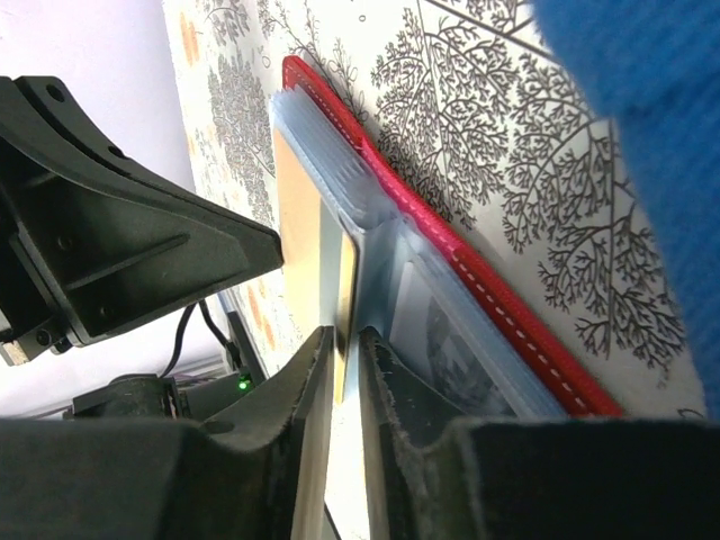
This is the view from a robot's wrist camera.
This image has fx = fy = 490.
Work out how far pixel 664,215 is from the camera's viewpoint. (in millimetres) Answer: 61
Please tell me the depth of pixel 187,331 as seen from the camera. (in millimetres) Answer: 731
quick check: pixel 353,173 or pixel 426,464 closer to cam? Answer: pixel 426,464
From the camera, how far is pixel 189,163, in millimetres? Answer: 597
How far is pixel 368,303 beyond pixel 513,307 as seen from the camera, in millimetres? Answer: 39
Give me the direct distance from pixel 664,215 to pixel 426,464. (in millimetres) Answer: 45
